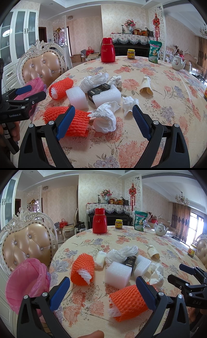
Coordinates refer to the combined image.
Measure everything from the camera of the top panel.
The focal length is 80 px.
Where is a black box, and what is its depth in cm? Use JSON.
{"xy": [99, 89], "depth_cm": 28.7}
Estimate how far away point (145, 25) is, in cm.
202.4
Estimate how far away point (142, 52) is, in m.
2.20
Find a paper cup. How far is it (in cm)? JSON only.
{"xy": [145, 86], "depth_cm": 28.6}
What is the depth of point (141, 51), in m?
2.18
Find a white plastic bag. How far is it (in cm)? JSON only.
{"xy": [94, 80], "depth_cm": 29.7}
